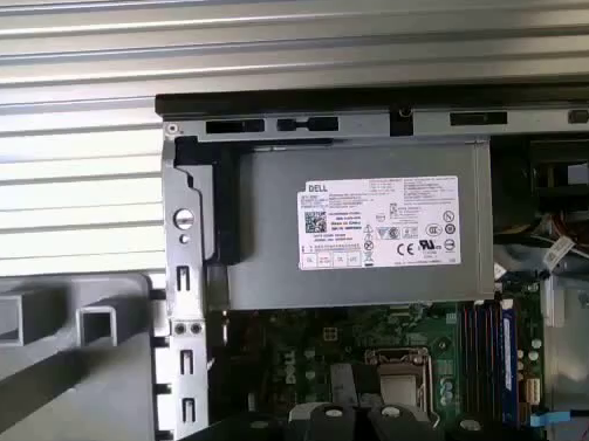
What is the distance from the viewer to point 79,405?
0.378m

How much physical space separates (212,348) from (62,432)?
0.246m

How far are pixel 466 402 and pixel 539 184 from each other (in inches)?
8.18

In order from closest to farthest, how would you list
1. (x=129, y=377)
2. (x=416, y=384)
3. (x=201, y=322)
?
(x=201, y=322) → (x=416, y=384) → (x=129, y=377)

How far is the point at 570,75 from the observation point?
14.35 inches

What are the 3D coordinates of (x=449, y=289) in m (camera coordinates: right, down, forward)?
(0.075, 0.033, 0.220)

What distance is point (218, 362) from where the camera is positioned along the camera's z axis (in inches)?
8.94

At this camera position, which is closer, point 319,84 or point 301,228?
point 301,228

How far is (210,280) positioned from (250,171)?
5.5 centimetres

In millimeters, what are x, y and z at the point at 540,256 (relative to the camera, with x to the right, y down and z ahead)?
(202, 30, 368)

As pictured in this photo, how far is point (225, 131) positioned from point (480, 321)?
0.253 meters

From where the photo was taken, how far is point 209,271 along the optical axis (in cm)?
22.0

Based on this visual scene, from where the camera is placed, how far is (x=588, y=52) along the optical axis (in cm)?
36.4

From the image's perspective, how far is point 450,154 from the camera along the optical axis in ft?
0.726

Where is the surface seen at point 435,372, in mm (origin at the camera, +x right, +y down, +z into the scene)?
(112, 121, 359)

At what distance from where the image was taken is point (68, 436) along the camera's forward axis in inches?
14.85

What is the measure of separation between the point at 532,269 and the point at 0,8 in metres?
0.483

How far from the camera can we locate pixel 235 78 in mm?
381

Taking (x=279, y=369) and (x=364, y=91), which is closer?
(x=364, y=91)

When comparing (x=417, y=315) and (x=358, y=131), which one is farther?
(x=417, y=315)

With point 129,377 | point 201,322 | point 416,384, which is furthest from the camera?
point 129,377

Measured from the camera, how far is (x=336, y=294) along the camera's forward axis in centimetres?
22.2

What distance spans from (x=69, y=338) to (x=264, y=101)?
28.2 centimetres
